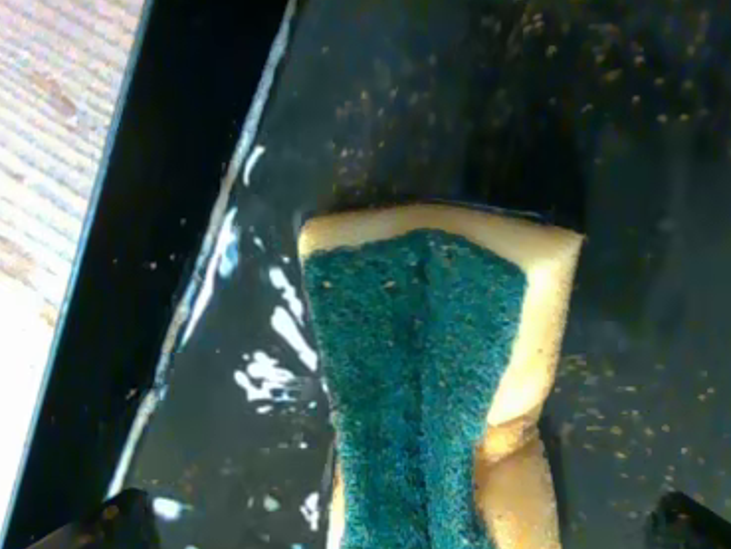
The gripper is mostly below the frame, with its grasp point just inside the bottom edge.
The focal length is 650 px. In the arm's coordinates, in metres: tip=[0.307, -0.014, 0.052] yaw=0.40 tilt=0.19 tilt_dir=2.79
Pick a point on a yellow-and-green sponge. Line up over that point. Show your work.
Yellow-and-green sponge: at (436, 435)
Going straight down, the gripper lands at: (416, 445)
Error right in the image ≈ 0.003 m
Error up in the image ≈ 0.003 m
Image right, in the arm's axes = (cos(yaw), sin(yaw)) = (cos(0.40), sin(0.40)) = (0.921, 0.389)
Image up, in the arm's axes = (-sin(yaw), cos(yaw)) = (-0.389, 0.921)
Move = error right · image right + error up · image up = 0.003 · (0.921, 0.389) + 0.003 · (-0.389, 0.921) = (0.002, 0.004) m
New position = tip + move = (0.307, -0.014) + (0.002, 0.004) = (0.309, -0.010) m
Length of the move = √(0.002² + 0.004²) = 0.004 m
Lined up before the move (within 0.02 m)? 0.004 < 0.02, so yes
